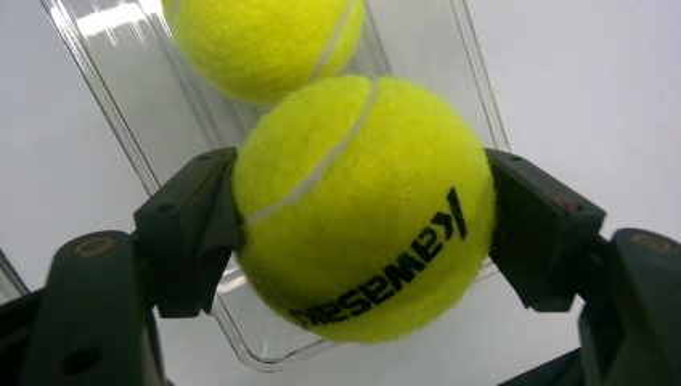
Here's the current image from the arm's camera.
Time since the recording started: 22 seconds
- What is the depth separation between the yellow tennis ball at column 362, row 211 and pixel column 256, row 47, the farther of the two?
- 4.1 cm
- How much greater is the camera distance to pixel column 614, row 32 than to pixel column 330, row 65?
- 6.7 cm
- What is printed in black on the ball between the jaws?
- The word "Kawasaki"
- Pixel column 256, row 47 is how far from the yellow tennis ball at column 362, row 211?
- 6.8 cm
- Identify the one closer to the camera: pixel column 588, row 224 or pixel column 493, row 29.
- pixel column 588, row 224
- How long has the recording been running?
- It has been running for 22 seconds.
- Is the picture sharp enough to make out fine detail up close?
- Yes, the nearest things are fairly sharp, though the image is a little grainy.
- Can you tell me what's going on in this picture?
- A dark gripper is holding a yellow tennis ball above a clear plastic tray with another ball in it.
